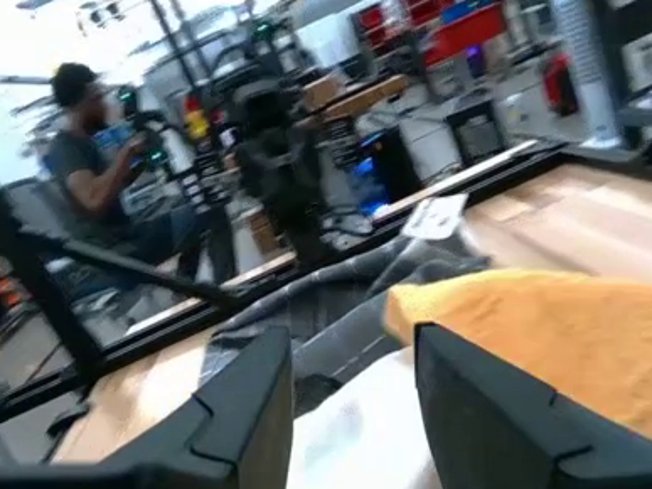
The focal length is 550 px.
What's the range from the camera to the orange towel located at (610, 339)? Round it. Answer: 8 inches
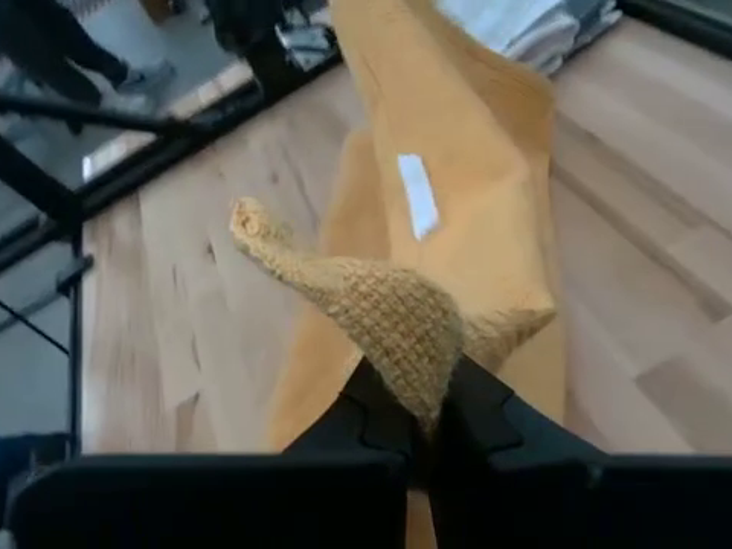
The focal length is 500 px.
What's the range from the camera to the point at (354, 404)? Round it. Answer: 3 inches
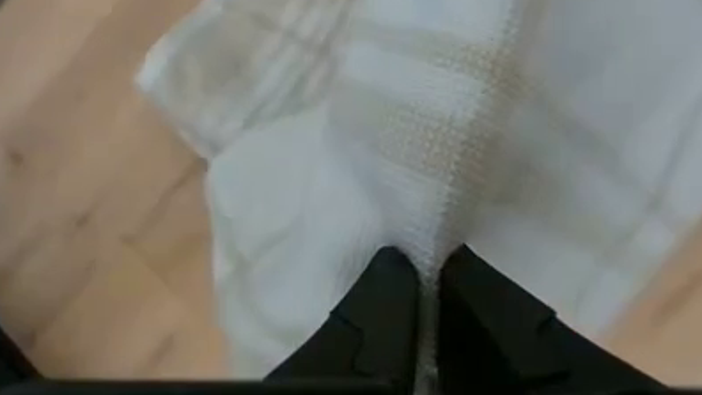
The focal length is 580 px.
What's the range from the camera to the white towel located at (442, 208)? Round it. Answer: 4 inches
